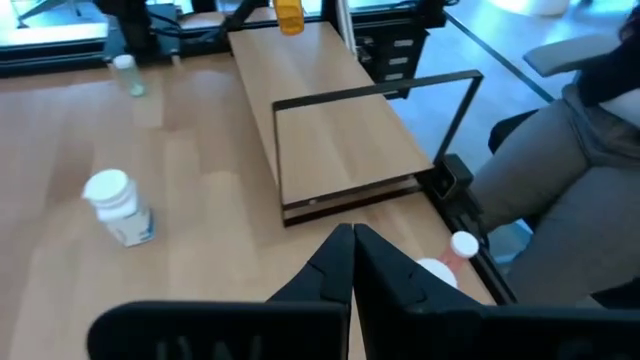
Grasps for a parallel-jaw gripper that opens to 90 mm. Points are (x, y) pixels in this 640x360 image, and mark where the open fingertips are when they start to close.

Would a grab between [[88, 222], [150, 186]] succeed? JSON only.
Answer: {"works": true}

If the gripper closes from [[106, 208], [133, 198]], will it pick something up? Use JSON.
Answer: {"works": false, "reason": "too_narrow"}

